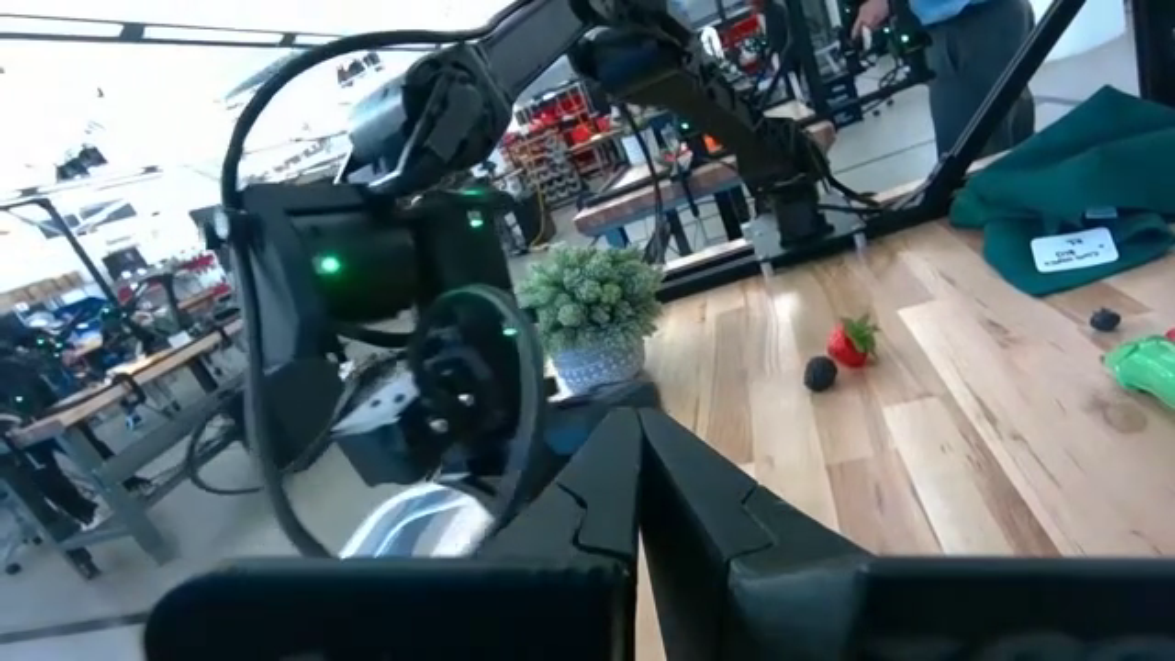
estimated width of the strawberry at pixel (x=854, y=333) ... 3 cm.
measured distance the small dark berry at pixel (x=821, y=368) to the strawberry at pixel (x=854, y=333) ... 4 cm.
